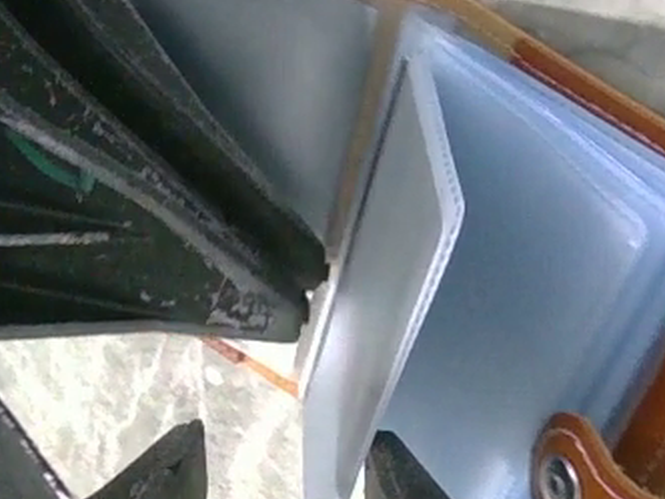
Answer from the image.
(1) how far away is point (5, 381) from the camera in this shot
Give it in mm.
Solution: ~435 mm
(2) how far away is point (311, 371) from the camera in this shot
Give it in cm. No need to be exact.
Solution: ~20 cm
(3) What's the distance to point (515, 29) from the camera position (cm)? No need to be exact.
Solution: ~15 cm
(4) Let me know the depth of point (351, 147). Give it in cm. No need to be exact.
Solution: ~17 cm
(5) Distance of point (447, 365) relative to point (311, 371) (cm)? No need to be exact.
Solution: ~5 cm
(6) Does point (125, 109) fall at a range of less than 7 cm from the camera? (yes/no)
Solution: no
